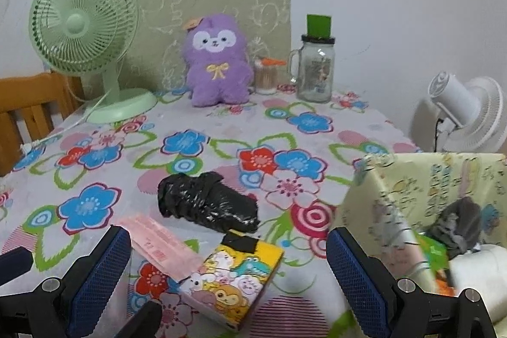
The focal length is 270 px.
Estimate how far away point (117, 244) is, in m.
0.099
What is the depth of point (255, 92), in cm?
60.6
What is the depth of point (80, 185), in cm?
32.6
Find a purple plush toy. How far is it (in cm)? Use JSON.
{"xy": [214, 52], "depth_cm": 51.4}
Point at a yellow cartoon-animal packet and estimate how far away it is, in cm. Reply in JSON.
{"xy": [224, 290], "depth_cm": 17.0}
